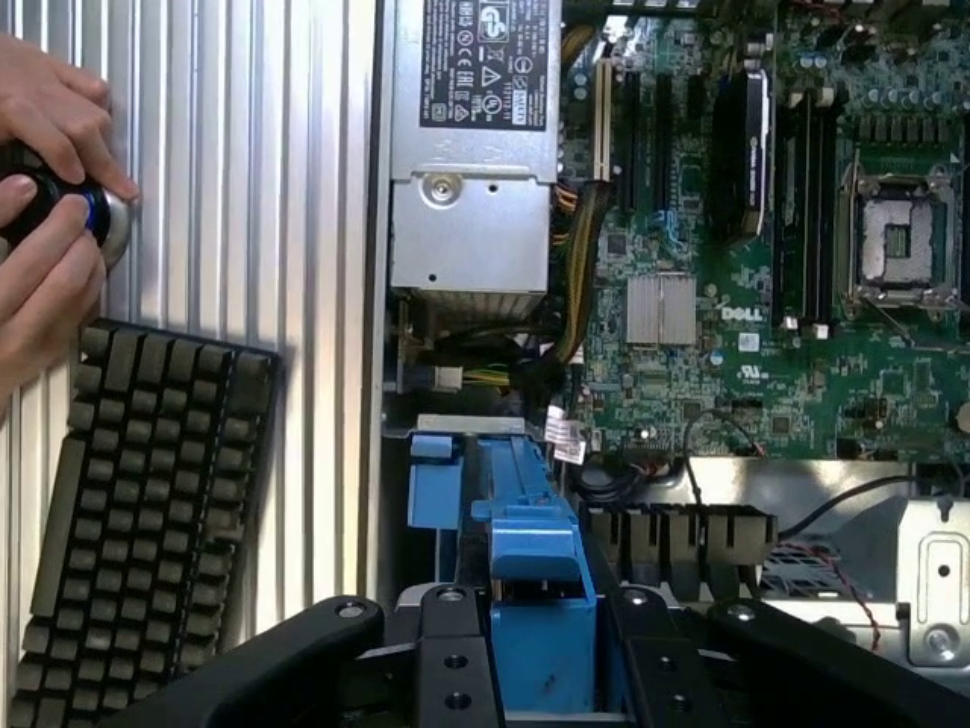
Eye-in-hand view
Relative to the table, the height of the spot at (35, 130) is 6.1 cm.
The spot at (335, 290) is 0.0 cm above the table.
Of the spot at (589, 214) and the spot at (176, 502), the spot at (176, 502) is lower.
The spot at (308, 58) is 0.0 cm above the table.
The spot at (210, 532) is 2.8 cm above the table.
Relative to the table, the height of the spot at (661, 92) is 1.6 cm.
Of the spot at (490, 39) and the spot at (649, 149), the spot at (649, 149) is lower.
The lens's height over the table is 40.5 cm.
